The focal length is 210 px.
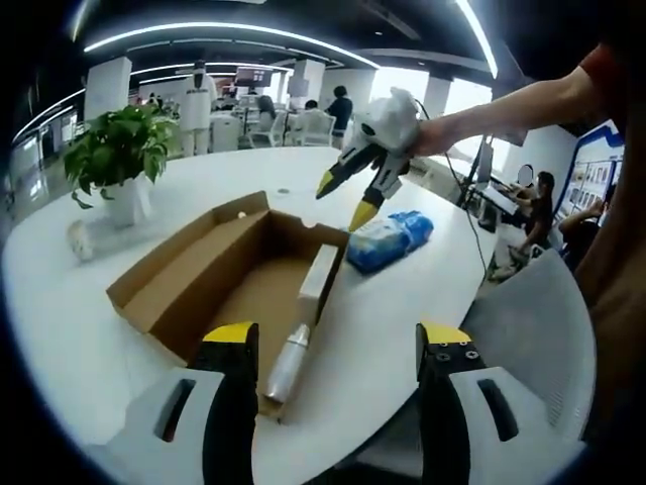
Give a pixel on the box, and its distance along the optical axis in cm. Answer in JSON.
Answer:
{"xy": [227, 277], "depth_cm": 28.2}

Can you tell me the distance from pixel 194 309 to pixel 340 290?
0.238 meters

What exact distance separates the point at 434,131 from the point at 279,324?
0.358 metres

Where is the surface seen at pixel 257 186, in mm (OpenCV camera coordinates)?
(-241, -157, 654)

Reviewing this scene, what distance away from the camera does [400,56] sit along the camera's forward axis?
12.275 ft

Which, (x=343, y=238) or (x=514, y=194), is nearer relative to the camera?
(x=343, y=238)

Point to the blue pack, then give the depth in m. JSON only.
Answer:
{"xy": [389, 241], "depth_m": 0.412}

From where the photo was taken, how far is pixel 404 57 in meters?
3.746

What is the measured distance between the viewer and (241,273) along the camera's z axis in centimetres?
32.3

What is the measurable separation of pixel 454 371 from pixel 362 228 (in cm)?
36.5

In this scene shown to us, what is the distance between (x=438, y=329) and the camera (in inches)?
3.74

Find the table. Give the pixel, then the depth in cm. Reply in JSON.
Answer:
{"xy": [404, 303], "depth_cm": 35.9}

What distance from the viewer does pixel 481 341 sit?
29.0cm

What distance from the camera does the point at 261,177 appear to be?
0.725 metres

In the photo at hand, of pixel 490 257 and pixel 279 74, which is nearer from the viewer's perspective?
pixel 490 257

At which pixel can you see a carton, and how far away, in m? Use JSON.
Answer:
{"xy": [317, 283], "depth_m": 0.281}

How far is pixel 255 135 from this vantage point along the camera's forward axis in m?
2.727

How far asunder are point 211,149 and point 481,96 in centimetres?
551.2

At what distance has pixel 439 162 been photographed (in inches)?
86.70

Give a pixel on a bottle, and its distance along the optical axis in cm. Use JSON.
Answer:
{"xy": [286, 364], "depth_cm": 20.9}

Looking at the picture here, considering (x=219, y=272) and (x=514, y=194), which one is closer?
(x=219, y=272)

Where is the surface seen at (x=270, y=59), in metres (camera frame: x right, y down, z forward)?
(-1.845, -5.190, 4.540)
